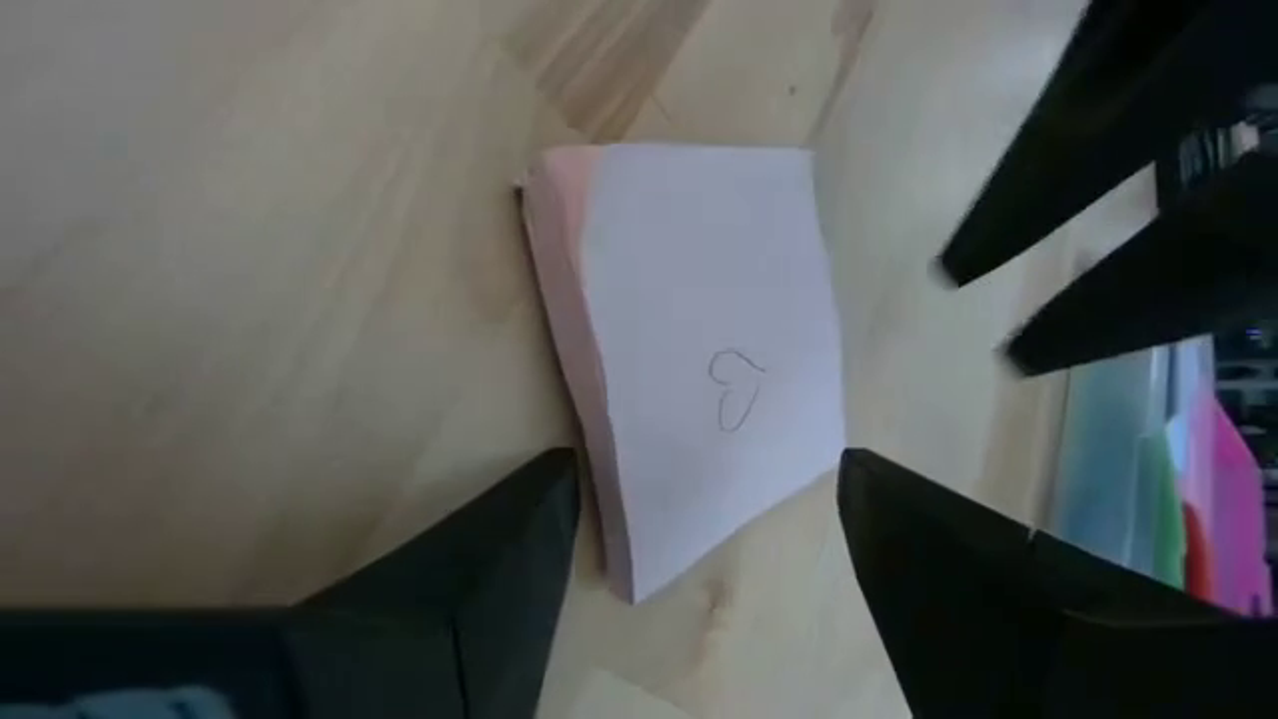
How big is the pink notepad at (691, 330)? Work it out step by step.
Actual size ~ 6.9 cm
Edges: (660, 145), (726, 535)
Size in pixels = sqrt((726 - 660)**2 + (535 - 145)**2) = 396 px
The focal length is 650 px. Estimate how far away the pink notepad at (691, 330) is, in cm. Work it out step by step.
Distance from the camera = focal length * actual size / size in pixels = 650 * 6.9 / 396 = 11.3 cm
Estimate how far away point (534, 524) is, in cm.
8.0
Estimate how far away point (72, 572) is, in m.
0.062
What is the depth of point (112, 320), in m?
0.064
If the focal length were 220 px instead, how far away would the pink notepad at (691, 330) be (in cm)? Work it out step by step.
Distance from the camera = focal length * actual size / size in pixels = 220 * 6.9 / 396 = 3.8 cm
